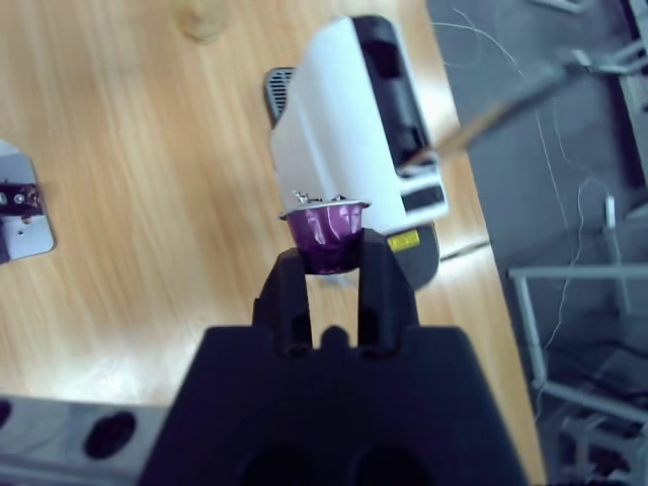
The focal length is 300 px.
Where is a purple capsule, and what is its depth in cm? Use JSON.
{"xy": [326, 233], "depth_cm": 11.3}
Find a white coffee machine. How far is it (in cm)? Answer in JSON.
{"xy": [354, 112], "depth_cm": 26.9}
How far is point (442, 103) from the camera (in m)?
0.604
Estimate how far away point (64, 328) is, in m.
0.323
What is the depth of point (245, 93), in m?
0.431
